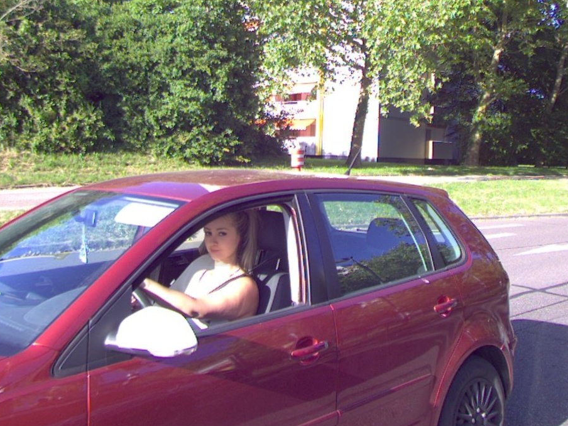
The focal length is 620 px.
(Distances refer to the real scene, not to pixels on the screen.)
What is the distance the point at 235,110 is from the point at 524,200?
10.5m

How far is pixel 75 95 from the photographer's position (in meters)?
20.4

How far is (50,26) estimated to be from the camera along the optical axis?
20.7m

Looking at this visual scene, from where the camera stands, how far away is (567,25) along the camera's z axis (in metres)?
34.2

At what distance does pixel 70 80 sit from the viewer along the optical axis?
67.2ft

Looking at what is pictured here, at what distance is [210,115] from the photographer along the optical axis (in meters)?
22.4

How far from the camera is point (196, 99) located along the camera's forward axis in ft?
70.6

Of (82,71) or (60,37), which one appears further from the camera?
(82,71)

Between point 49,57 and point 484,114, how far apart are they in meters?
24.8

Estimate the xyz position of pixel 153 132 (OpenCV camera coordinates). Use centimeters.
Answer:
(-465, -276, 2170)

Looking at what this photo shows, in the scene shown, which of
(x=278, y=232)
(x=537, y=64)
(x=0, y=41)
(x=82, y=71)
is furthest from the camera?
(x=537, y=64)

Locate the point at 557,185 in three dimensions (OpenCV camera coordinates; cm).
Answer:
(949, -98, 2248)

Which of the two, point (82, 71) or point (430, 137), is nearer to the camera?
point (82, 71)

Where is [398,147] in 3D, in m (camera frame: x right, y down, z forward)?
(8.52, -4.76, 47.16)

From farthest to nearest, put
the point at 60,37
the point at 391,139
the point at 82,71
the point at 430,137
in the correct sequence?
the point at 430,137, the point at 391,139, the point at 82,71, the point at 60,37

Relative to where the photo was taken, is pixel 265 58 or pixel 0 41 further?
pixel 265 58

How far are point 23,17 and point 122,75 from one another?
418 cm

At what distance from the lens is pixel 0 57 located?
59.5 feet

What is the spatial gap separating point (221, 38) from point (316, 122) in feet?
92.2

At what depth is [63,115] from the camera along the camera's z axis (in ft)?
64.6

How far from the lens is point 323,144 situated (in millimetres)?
48487

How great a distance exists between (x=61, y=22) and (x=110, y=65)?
103 inches

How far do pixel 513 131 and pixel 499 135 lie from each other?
88 cm
